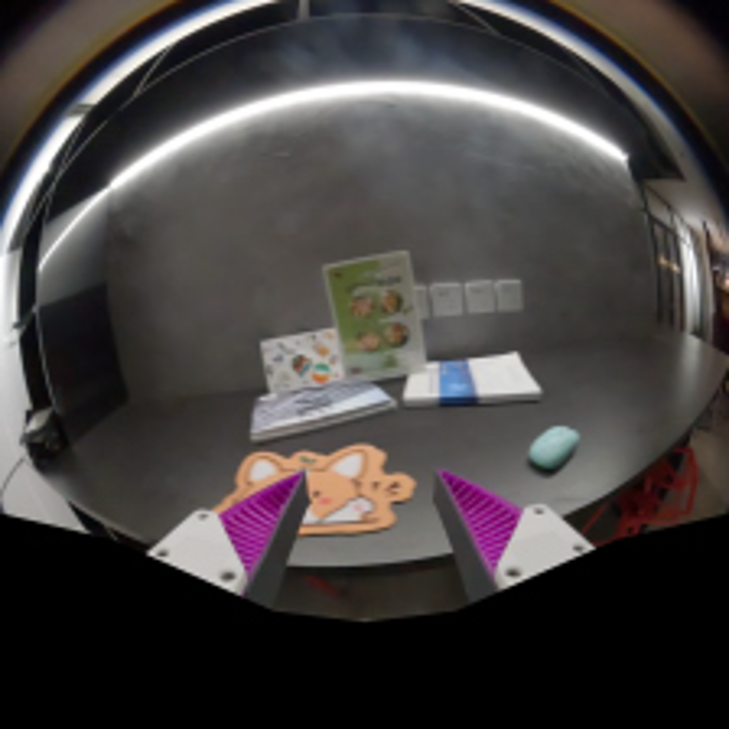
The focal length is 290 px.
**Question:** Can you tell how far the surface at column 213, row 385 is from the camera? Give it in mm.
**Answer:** 800 mm

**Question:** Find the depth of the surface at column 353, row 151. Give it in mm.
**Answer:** 572 mm

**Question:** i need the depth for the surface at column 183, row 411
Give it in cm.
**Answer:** 65 cm

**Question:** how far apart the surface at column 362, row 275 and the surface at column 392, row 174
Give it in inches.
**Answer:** 11 in

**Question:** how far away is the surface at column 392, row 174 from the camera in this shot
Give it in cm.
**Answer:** 59 cm

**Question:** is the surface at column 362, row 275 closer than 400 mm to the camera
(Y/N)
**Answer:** N

